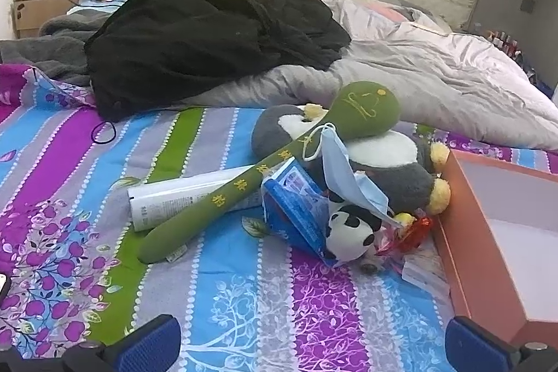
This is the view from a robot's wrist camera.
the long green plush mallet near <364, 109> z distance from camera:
604 mm
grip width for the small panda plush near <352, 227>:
60 mm
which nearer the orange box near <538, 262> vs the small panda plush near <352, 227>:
the small panda plush
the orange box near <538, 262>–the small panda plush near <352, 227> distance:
375 mm
